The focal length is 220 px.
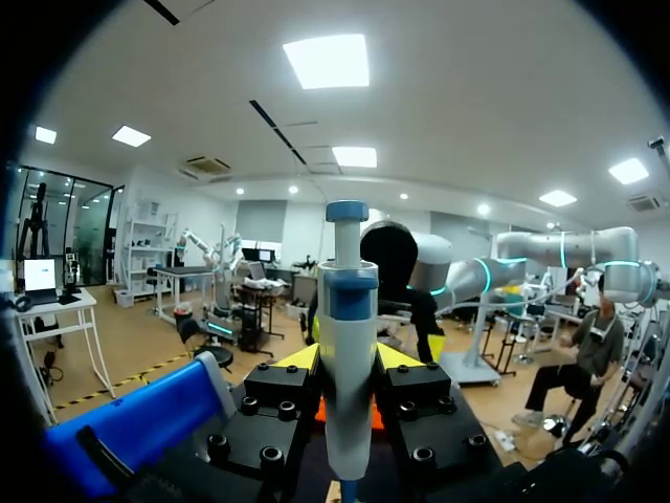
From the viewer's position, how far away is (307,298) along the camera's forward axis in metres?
4.01

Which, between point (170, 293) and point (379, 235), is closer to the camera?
point (379, 235)

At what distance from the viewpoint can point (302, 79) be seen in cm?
132.4

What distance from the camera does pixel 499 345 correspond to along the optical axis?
2.90m

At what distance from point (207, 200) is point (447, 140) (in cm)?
538.8

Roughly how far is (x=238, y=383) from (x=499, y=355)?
2671 mm

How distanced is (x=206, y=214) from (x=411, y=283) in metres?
5.81

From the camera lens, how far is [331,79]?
133.4cm

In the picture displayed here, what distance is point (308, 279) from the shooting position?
157.26 inches

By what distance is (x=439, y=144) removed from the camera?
2277 mm

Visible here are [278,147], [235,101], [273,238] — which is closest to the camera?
[235,101]

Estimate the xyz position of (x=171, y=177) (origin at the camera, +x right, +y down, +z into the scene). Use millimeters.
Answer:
(-3719, -1807, 3388)

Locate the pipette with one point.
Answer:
(348, 346)

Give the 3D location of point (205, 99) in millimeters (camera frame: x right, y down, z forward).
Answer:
(-1413, -1648, 1441)

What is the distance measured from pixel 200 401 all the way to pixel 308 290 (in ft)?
12.73

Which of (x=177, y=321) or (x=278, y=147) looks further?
(x=278, y=147)

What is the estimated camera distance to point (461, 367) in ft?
6.63

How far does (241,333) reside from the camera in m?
2.32
